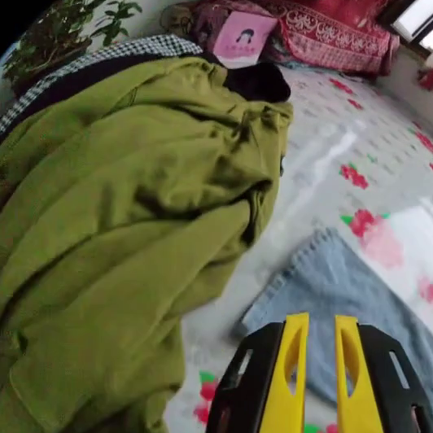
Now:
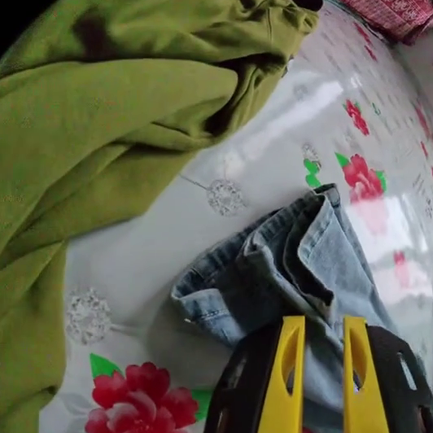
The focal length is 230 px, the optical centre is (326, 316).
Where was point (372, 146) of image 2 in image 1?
[373, 194]
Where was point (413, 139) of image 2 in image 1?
[419, 166]
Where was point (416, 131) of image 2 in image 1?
[421, 156]
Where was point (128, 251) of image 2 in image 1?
[216, 316]
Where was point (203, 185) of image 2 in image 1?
[251, 271]
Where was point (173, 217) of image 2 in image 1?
[238, 294]
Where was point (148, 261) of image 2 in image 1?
[229, 320]
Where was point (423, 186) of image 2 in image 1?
out of view
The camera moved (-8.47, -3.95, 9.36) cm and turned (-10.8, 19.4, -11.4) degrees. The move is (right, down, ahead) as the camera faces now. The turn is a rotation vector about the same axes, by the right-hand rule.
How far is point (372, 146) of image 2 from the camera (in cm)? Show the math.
Match in image 1: (373, 194)
Lens distortion: too large to triangulate
Depth ≈ 43.1 cm
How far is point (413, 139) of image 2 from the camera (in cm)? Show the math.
Match in image 1: (419, 166)
Lens distortion: too large to triangulate
Depth ≈ 73.4 cm
